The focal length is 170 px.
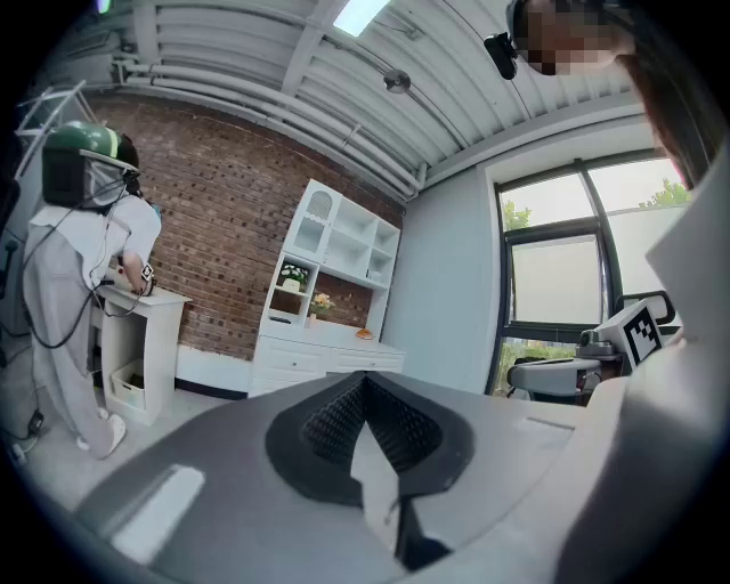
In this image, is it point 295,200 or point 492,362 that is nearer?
point 492,362

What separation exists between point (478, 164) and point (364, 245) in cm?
156.5

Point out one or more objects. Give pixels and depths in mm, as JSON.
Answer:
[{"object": "desk", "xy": [325, 355], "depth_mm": 909}]

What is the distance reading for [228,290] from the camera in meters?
1.16

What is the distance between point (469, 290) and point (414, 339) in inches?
26.90

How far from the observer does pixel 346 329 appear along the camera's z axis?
162.4 cm

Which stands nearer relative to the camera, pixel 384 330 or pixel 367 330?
pixel 367 330

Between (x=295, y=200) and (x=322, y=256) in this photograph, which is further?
(x=295, y=200)

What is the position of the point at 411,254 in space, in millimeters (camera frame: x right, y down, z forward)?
(545, -406, 1975)

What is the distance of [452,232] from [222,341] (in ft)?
7.50

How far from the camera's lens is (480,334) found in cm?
112.9

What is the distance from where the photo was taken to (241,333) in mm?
1196

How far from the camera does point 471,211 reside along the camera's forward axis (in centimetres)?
144.7

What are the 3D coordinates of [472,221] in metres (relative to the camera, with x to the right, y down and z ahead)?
(1.019, -0.639, 1.416)

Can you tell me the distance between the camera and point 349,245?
1.62m

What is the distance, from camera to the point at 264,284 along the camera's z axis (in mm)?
1316

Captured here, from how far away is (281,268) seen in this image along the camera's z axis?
1283 mm

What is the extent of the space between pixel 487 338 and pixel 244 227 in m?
2.10
